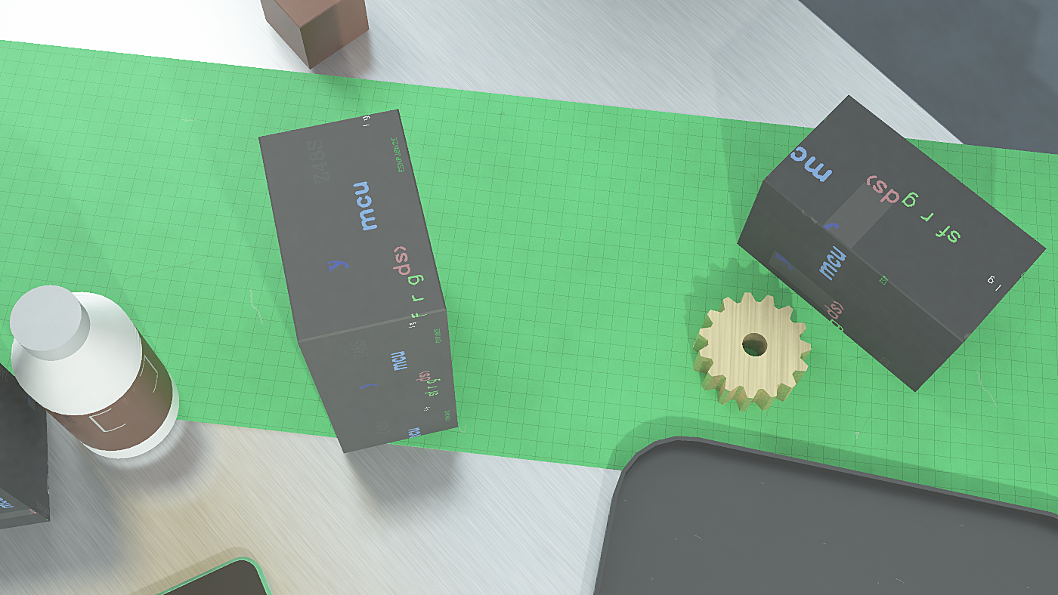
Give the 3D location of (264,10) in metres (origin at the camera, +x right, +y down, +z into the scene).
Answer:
(-0.152, -0.166, 0.752)

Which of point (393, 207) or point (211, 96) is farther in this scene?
point (211, 96)

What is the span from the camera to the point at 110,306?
59.4cm

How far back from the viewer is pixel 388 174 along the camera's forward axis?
54.1 centimetres

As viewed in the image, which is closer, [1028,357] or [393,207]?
[393,207]

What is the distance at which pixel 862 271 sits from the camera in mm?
637

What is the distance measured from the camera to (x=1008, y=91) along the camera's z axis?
103.4 cm

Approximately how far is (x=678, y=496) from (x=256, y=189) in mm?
284

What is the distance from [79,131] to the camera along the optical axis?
73.4cm

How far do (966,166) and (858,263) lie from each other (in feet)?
0.483

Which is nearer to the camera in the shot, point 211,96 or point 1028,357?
point 1028,357

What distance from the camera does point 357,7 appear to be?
738mm

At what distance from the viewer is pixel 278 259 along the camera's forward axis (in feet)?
2.321

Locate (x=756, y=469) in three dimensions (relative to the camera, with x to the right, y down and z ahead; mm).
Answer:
(116, 88, 667)

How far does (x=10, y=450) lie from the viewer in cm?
60.9

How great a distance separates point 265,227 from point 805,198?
0.289m

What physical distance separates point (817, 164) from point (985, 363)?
149mm

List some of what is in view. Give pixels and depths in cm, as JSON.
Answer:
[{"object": "bottle", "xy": [92, 371], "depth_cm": 57.6}, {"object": "gear", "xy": [759, 337], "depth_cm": 67.6}]
